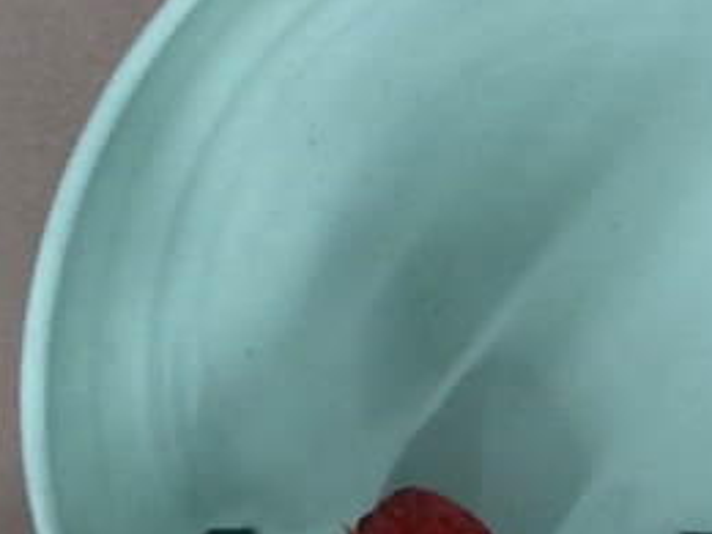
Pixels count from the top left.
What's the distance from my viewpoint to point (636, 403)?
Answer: It's 18.6 cm away.
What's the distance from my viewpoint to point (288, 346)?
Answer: It's 18.0 cm away.
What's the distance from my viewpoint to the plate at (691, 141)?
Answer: It's 17.4 cm away.
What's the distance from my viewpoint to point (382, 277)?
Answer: It's 17.9 cm away.
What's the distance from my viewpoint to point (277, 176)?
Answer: It's 17.1 cm away.
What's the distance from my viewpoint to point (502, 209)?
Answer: It's 17.7 cm away.
